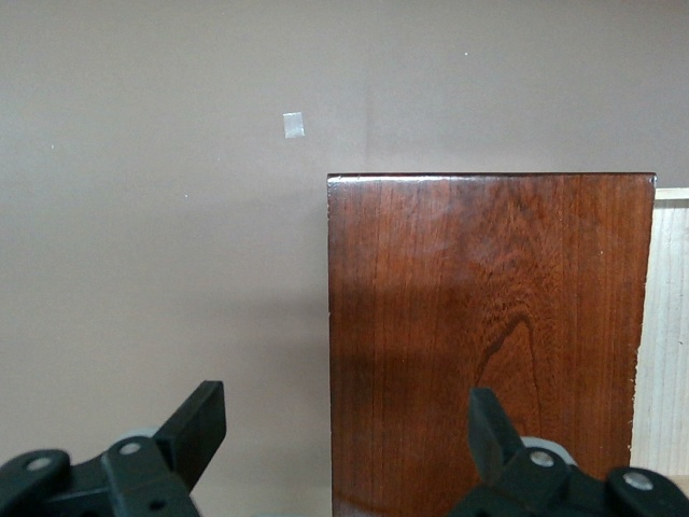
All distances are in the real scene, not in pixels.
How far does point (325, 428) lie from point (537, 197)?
406 millimetres

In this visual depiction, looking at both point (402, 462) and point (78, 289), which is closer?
point (402, 462)

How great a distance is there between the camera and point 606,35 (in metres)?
0.497

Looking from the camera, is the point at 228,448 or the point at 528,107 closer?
the point at 528,107

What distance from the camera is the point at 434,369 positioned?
1.129 ft

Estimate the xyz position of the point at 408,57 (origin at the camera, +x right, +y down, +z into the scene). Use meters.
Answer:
(0.074, -0.251, 0.506)

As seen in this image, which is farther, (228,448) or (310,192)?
(228,448)

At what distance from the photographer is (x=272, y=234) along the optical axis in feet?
1.758

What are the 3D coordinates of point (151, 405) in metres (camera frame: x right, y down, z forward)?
(-0.271, 0.196, 0.571)

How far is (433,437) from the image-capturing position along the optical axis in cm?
35.2

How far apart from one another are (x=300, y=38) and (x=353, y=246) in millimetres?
318

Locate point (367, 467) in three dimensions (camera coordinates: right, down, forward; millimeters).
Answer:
(17, 176, 358)

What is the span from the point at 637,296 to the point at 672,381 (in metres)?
0.181

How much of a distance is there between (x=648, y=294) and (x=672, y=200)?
96 mm

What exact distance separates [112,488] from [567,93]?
1.920ft

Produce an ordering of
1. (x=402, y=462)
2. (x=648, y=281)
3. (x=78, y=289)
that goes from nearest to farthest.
(x=402, y=462), (x=648, y=281), (x=78, y=289)

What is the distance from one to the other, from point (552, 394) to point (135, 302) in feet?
1.651

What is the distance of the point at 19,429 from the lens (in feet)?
1.909

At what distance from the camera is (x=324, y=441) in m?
0.567

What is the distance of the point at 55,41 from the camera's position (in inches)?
20.17

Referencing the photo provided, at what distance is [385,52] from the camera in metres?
0.505

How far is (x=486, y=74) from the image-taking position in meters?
0.507

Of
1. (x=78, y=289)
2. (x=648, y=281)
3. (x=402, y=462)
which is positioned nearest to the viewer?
(x=402, y=462)
